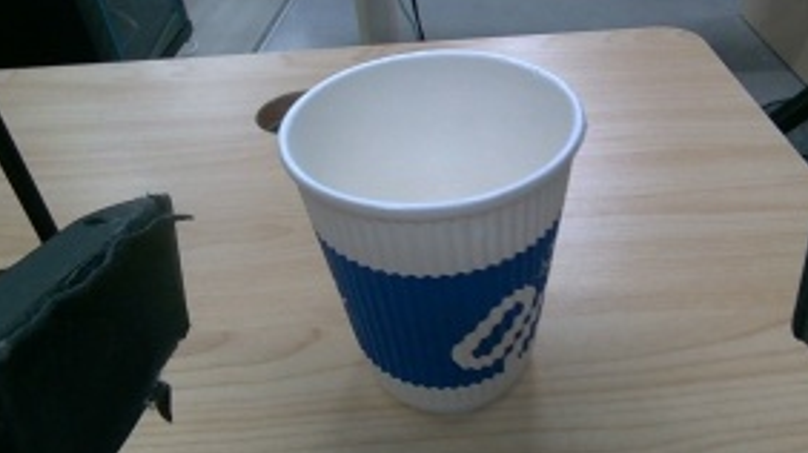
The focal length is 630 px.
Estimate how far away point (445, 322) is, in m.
0.16
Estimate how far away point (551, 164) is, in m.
0.14
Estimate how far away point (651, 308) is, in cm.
22.4
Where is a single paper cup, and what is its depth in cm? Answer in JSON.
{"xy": [434, 227], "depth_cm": 13.7}
